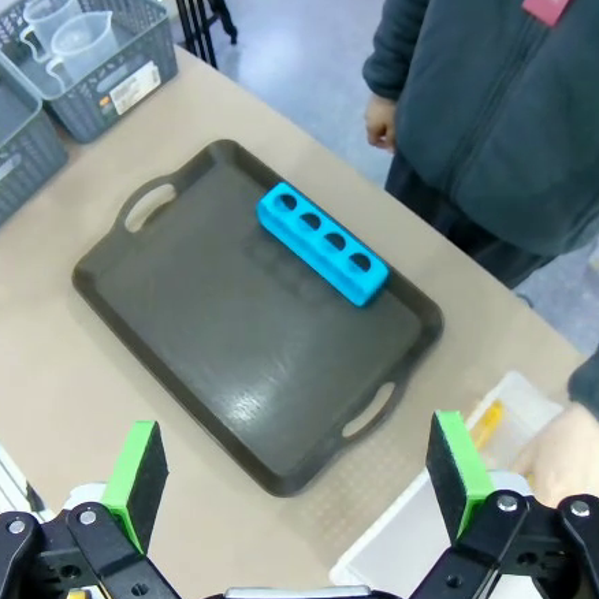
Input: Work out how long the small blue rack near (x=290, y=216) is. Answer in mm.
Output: I'd say 174 mm.
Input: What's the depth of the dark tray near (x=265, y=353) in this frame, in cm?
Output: Maybe 57.8 cm.
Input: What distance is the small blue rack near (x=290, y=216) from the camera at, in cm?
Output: About 57.2 cm.
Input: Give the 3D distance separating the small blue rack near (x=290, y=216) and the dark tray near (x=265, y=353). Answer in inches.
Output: Close to 6.4 in.
